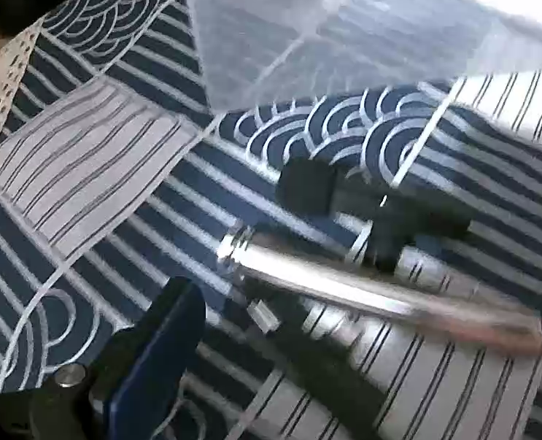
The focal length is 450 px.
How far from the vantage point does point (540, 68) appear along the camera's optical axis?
178 millimetres

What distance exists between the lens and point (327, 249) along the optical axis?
5.74 inches

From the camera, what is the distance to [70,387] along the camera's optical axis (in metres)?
0.08

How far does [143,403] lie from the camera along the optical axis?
0.08 m

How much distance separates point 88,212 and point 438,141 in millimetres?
135

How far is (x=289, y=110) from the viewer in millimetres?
173

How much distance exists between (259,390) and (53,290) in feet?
0.24

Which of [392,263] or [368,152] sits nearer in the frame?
[392,263]

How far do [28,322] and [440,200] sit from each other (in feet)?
0.49

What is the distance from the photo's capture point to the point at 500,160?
0.16 metres

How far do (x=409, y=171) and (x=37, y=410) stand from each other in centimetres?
14.0

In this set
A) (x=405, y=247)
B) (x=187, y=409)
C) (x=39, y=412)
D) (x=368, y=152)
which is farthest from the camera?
(x=368, y=152)

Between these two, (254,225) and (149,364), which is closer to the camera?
(149,364)

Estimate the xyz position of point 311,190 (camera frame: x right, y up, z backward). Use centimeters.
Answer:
(1.2, 0.9, -13.5)

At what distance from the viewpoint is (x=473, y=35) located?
0.15 meters

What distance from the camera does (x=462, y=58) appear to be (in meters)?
0.17

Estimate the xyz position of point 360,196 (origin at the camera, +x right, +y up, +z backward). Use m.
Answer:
(0.027, 0.007, -0.133)

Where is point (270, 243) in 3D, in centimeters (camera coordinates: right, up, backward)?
(0.0, -0.7, -14.1)

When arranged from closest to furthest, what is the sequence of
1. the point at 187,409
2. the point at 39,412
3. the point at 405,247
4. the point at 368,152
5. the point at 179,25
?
1. the point at 39,412
2. the point at 187,409
3. the point at 405,247
4. the point at 368,152
5. the point at 179,25

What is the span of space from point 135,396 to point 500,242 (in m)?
0.12

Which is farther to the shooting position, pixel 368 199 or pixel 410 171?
pixel 410 171

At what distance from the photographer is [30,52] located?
0.20m

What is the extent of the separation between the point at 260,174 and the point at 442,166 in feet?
0.22
